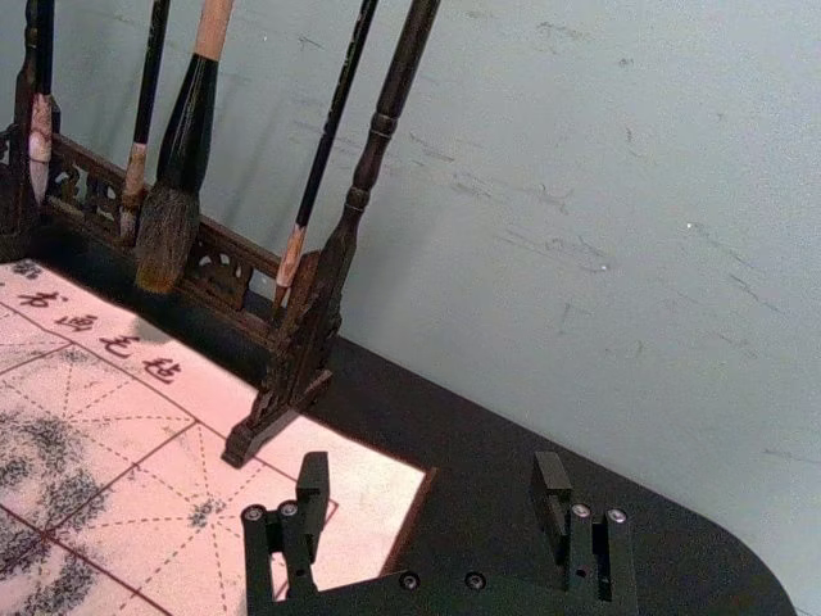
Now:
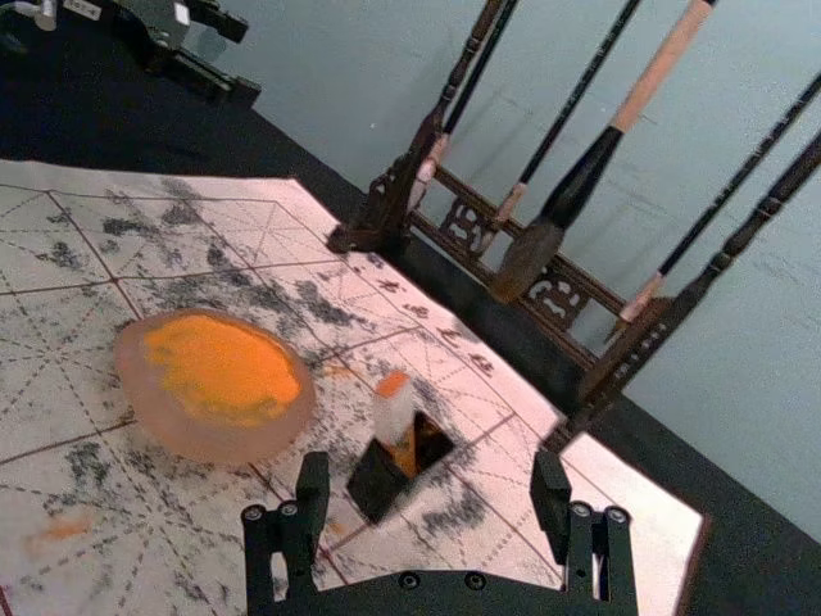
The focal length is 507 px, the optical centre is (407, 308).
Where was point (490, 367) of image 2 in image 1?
[175, 370]
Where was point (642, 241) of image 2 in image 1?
[342, 185]
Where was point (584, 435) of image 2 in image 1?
[298, 417]
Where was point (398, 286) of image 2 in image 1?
[55, 297]
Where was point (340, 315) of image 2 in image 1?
out of view
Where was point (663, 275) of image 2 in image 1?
[302, 226]
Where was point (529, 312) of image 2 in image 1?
[198, 297]
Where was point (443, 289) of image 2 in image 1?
[133, 285]
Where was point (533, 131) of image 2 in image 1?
hidden
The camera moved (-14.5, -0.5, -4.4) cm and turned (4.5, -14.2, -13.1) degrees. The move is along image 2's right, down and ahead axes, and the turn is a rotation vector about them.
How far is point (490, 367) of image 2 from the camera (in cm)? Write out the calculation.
Same point in image 1: (175, 370)
Lens distortion: small
Without the rotation = (175, 370) rotated by (-4.5, 14.2, 13.1) degrees = (300, 367)
Disparity in x = 300 - 490 = -190 px
Pixels from centre = 300 - 407 = -107 px
Depth = (focal length * move right - pixels from centre * move ahead) / disparity = (507 * (-14.5) - (-107) * (-4.4)) / (-190) = (-7351.5 - 470.8) / (-190) = -7822.3 / (-190) = 41.2 cm
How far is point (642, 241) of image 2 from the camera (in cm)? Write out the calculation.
Same point in image 1: (342, 185)
Lens distortion: small
Without the rotation = (342, 185) rotated by (-4.5, 14.2, 13.1) degrees = (492, 229)
Disparity in x = 492 - 642 = -150 px
Pixels from centre = 492 - 407 = 85 px
Depth = (focal length * move right - pixels from centre * move ahead) / disparity = (507 * (-14.5) - 85 * (-4.4)) / (-150) = (-7351.5 - (-374)) / (-150) = -6977.5 / (-150) = 46.5 cm
